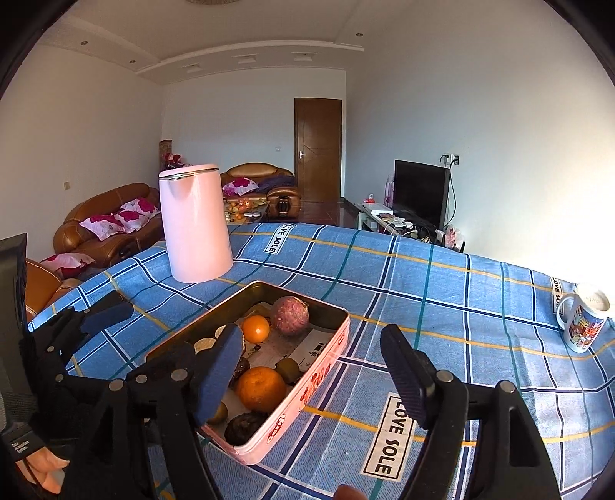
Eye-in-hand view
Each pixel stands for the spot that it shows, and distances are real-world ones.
The straight-line distance between point x=154, y=93 and point x=293, y=325 is 5.06 meters.
From the viewpoint of this photo, point x=145, y=166 is 3.11 meters away.
The distance between the lens and point x=413, y=122 is 1.77 meters.
Looking through the camera, point x=309, y=445 is about 0.16 meters away.
Comparing point x=154, y=93 with point x=277, y=333, the object at greater depth is point x=154, y=93.
Point x=293, y=325 is at a depth of 0.27 meters.
